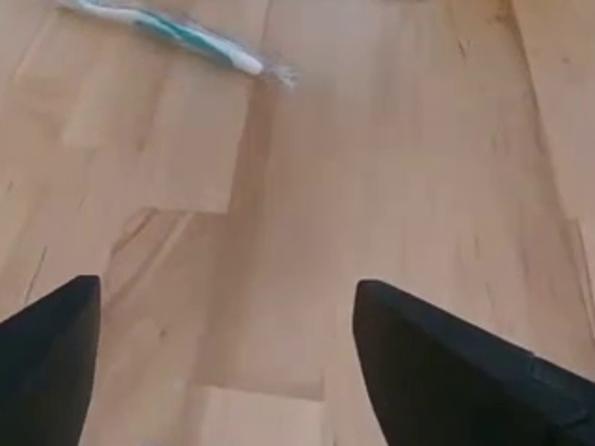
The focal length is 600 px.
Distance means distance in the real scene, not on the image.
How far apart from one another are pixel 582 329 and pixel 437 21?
190mm

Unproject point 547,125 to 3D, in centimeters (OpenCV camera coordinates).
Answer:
(11.3, -4.6, 30.4)

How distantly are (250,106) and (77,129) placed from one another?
0.090 meters

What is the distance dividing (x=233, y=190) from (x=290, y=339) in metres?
0.077

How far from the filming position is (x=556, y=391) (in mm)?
72

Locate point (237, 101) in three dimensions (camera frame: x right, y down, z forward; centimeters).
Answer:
(-3.2, -6.3, 30.9)

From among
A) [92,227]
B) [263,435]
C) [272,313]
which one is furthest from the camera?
[92,227]

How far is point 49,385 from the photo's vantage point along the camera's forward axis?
74mm

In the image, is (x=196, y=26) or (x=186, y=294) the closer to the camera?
(x=186, y=294)

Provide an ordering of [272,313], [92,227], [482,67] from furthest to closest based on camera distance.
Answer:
[482,67] > [92,227] > [272,313]

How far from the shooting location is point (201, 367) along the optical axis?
22.2 cm

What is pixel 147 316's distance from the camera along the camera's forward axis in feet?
0.765

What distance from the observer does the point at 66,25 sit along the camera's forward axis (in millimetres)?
349

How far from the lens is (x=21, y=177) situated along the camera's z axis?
0.274 m

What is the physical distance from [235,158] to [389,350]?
20.0cm

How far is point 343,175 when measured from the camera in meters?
0.282

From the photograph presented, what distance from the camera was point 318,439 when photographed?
0.210 meters

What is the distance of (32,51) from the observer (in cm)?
33.4

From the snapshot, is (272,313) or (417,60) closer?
(272,313)

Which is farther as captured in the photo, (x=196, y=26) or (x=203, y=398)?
(x=196, y=26)

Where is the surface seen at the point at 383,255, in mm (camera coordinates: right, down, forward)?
(33, 13, 256)

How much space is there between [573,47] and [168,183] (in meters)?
0.223

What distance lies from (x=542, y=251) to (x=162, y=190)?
0.522ft
